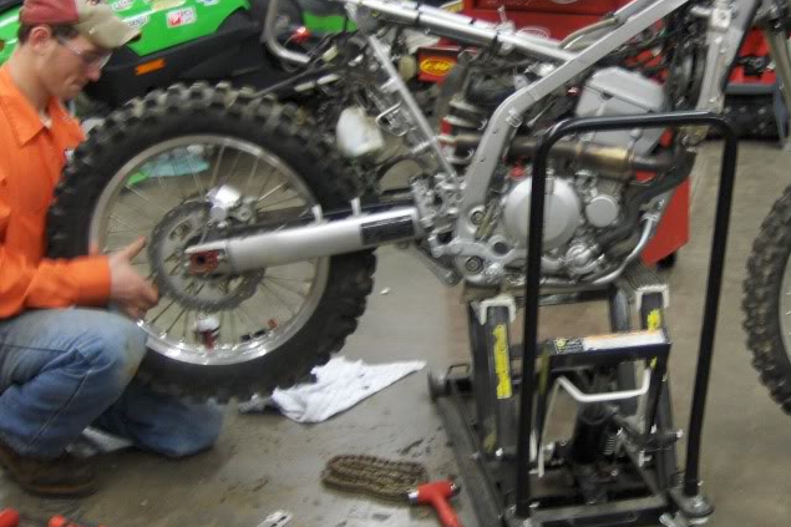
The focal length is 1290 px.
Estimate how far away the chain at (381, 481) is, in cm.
271.5
